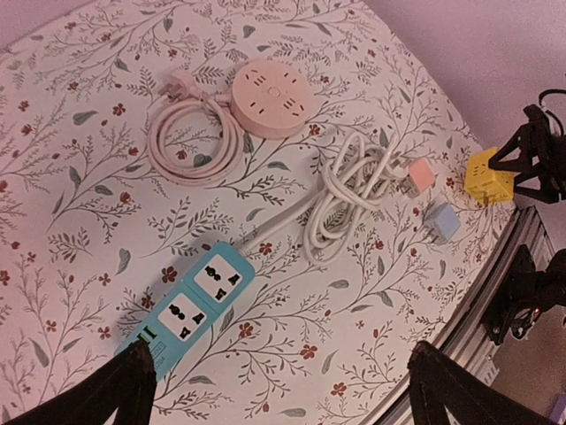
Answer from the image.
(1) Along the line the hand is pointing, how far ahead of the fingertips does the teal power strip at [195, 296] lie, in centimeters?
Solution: 13.9
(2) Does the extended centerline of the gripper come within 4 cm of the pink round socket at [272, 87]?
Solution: No.
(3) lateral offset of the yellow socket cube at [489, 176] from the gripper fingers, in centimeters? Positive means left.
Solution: -29.1
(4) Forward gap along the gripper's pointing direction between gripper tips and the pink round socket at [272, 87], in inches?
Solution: 12.0
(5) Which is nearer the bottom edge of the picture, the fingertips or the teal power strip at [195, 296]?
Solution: The fingertips.
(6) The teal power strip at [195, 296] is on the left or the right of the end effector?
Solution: left
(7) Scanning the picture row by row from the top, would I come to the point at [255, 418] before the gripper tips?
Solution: No.
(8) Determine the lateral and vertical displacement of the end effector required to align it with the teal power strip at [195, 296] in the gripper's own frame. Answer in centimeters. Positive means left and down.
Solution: [7.8, 9.4]
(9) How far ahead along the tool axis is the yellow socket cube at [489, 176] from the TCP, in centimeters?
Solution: 27.6
